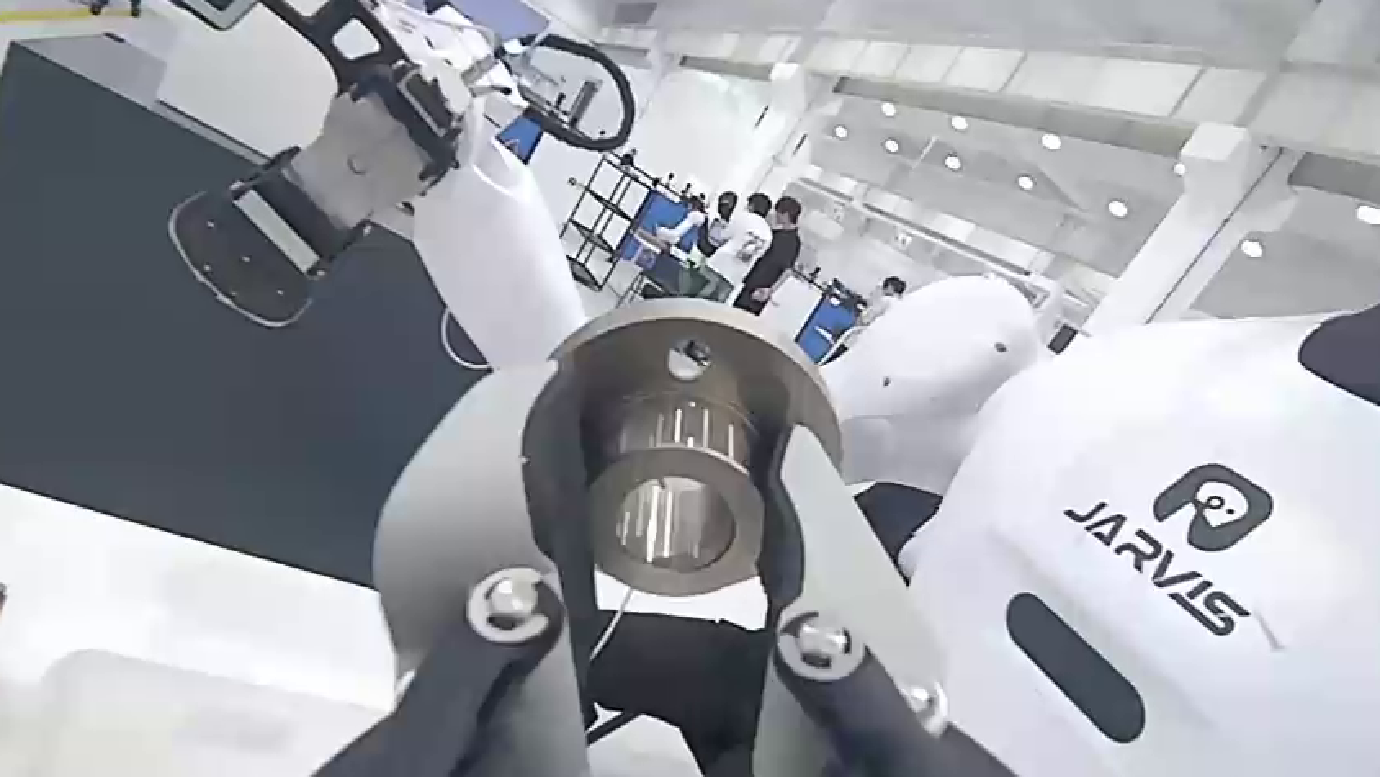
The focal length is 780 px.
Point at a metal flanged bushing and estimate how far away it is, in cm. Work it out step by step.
Position in the image: (690, 395)
Edges: (683, 301), (732, 583)
Apparent size = sqrt((732 - 683)^2 + (583 - 301)^2) = 286 px
Actual size: about 5.0 cm
Distance = focal length * actual size / apparent size = 780 * 5.0 / 286 = 13.6 cm
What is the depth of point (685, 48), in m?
6.961
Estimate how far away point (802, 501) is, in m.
0.112
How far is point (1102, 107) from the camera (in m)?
5.430
